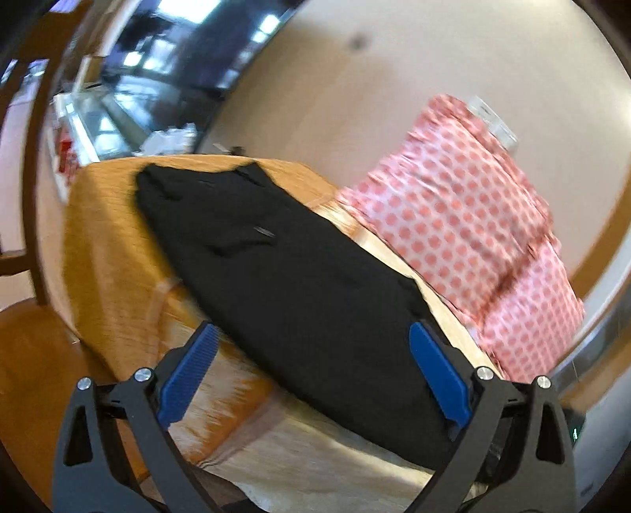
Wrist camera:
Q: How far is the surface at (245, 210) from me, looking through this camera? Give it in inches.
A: 8.8in
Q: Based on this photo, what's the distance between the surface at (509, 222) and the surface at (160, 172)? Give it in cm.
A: 71.6cm
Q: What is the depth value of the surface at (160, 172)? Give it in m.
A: 0.167m
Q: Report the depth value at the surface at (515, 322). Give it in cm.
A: 49.5cm
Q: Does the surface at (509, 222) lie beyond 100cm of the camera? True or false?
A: False
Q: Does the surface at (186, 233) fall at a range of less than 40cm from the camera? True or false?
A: True
